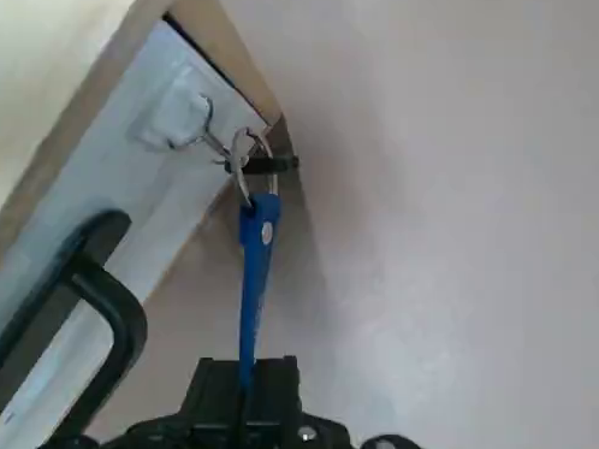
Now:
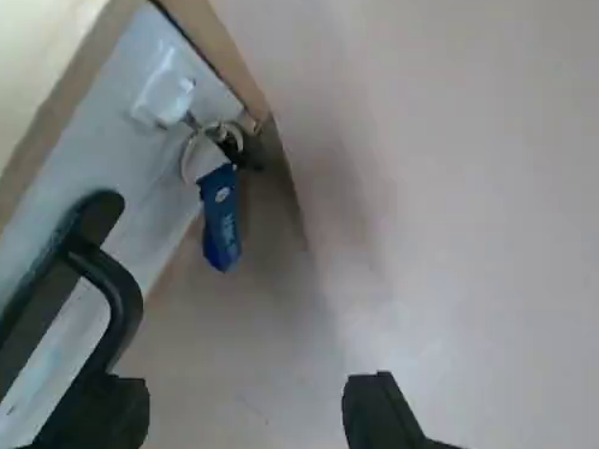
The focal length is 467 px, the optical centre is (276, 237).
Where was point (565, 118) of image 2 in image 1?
[585, 132]
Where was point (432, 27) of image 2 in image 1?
[452, 31]
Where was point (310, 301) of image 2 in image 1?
[314, 308]
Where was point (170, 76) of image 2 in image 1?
[183, 95]
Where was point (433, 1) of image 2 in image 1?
[455, 4]
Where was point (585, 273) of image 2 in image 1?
[595, 292]
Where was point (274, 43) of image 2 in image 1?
[288, 42]
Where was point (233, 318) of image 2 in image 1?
[236, 321]
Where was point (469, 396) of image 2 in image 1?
[470, 409]
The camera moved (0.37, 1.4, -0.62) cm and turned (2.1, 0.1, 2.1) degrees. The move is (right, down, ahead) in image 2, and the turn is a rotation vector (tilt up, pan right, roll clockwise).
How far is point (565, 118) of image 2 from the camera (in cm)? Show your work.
Match in image 1: (585, 132)
Lens distortion: small
With the camera's turn undone = (585, 132) rotated by (-2.1, -0.1, -2.1) degrees = (578, 139)
Shift in y = 139 − 118 = 21 px
Pixels from centre = 139 − 237 = -98 px
Depth = (focal length × move down − pixels from centre × move ahead) / shift = (467 × 1.4 − (-98) × (-0.62)) / 21 = (653.8 − 60.76) / 21 = 593.04 / 21 = 28.2 cm
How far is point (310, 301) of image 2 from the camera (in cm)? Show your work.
Match in image 1: (314, 308)
Lens distortion: small
With the camera's turn undone = (314, 308) rotated by (-2.1, -0.1, -2.1) degrees = (316, 324)
Shift in y = 324 − 301 = 23 px
Pixels from centre = 324 − 237 = 87 px
Depth = (focal length × move down − pixels from centre × move ahead) / shift = (467 × 1.4 − 87 × (-0.62)) / 23 = (653.8 − (-53.94)) / 23 = 707.74 / 23 = 30.8 cm
